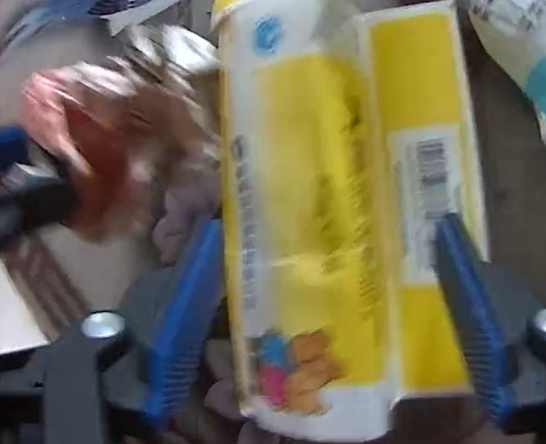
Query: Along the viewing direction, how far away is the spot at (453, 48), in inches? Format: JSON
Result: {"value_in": 4.5}
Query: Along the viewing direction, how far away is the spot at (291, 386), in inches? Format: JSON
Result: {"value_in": 4.9}
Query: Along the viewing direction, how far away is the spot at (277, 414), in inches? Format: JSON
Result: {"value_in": 5.0}
